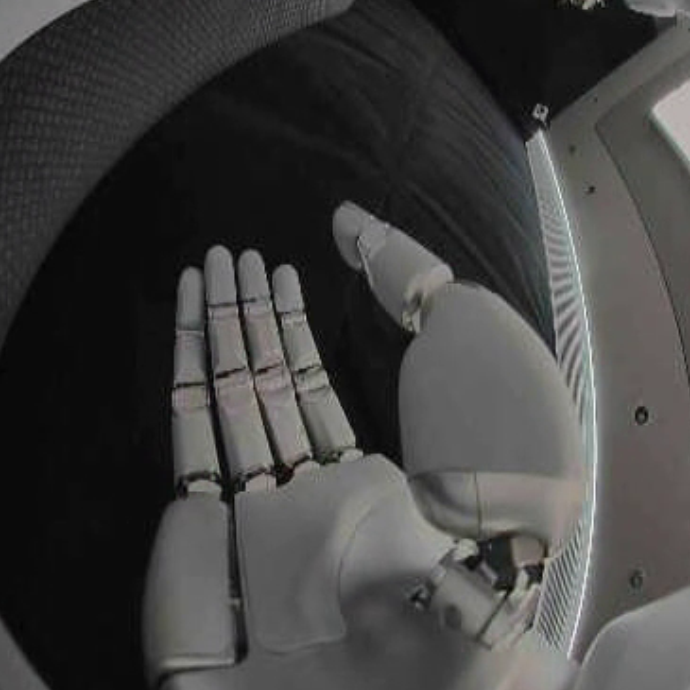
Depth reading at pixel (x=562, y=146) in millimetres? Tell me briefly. From the viewpoint of this photo, pixel (x=562, y=146) is 1740mm away.
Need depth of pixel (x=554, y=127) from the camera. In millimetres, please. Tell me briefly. The photo places pixel (x=554, y=127) at a depth of 1804mm.
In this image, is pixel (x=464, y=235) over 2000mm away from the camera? no
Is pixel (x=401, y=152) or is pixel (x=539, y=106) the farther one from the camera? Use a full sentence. From the camera's viewpoint, the farther of pixel (x=401, y=152) and pixel (x=539, y=106) is pixel (x=539, y=106).
